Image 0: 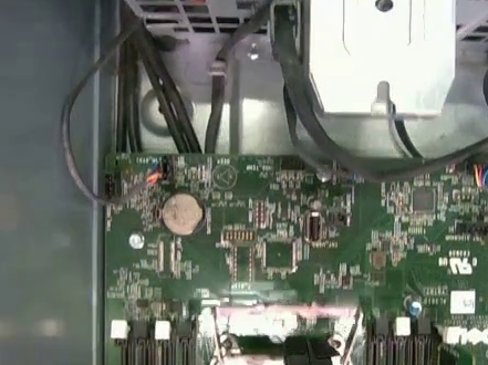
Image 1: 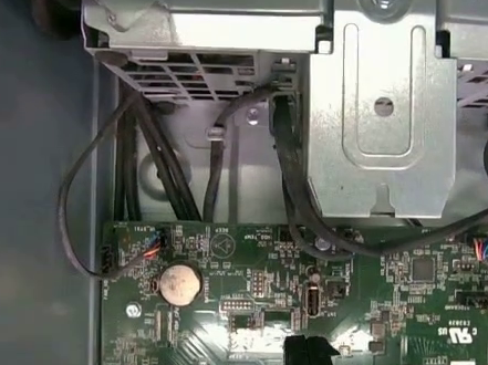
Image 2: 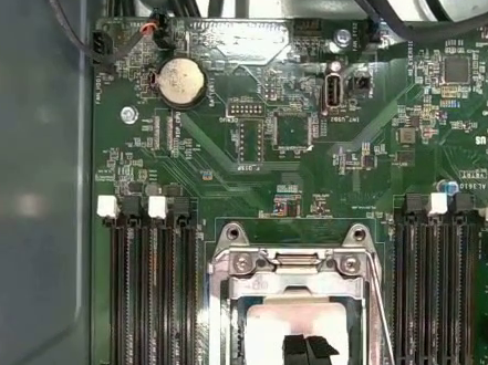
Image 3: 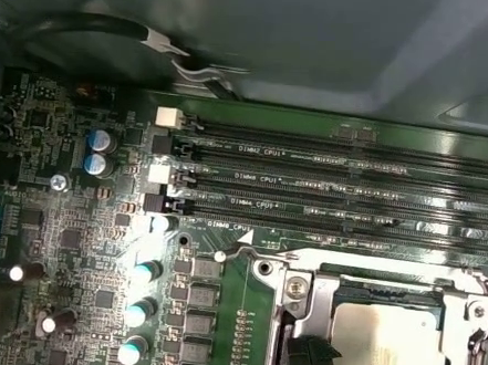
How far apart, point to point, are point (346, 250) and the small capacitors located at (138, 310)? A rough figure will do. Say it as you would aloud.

Eight centimetres

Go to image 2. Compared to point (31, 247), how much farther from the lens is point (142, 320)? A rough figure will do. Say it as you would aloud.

Four centimetres

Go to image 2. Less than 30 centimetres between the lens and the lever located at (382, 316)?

Yes

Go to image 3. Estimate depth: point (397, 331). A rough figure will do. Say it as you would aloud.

Sixteen centimetres

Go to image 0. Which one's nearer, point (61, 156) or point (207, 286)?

Point (61, 156)

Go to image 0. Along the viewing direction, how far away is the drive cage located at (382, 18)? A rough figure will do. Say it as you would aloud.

Fourteen centimetres

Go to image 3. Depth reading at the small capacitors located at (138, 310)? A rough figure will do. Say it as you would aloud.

Sixteen centimetres

